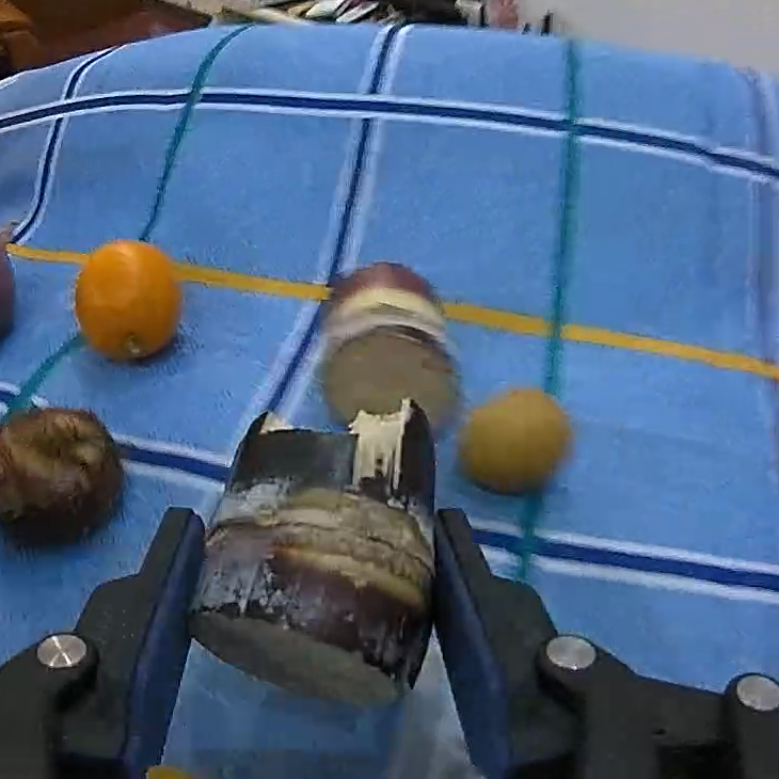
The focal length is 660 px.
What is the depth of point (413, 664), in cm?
9.4
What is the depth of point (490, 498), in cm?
16.2
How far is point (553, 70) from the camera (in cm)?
22.8
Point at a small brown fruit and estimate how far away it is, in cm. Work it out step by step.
Position in the image: (512, 448)
Edges: (488, 488), (541, 391)
Size in the image = √((541 − 488)² + (488 − 391)²) = 111 px
Real size ≈ 2.7 cm
Depth = focal length × real size ÷ size in the image = 660 × 2.7 ÷ 111 = 16.1 cm
